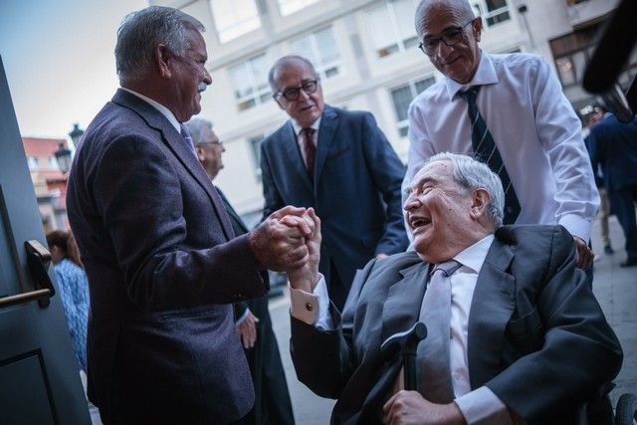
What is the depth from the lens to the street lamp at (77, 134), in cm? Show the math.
Edges: (82, 128), (73, 147)
Real size across the line of sight ≈ 20.6 cm
Apparent size = √((82 − 73)² + (147 − 128)²) = 21 px
Focal length ≈ 560 px
Distance = focal length × real size / apparent size = 560 × 20.6 / 21 = 549.3 cm
